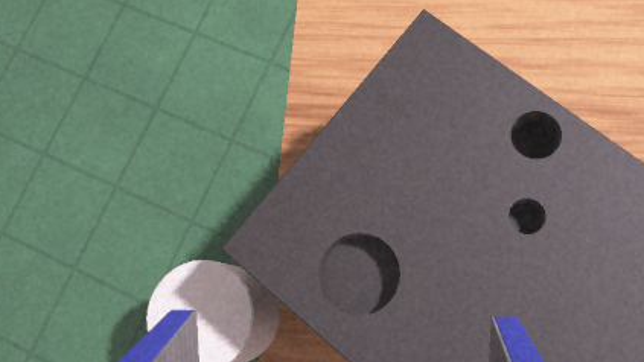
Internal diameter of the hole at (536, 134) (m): 0.017 meters
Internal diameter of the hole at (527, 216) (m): 0.012 meters
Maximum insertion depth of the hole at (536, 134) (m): 0.015 meters
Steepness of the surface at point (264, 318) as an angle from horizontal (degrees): 90 degrees
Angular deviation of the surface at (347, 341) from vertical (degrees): 90 degrees
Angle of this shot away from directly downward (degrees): 17 degrees
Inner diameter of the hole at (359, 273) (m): 0.027 meters
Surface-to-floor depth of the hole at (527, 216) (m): 0.009 meters
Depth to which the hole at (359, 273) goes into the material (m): 0.008 meters
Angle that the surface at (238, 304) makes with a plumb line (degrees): 90 degrees
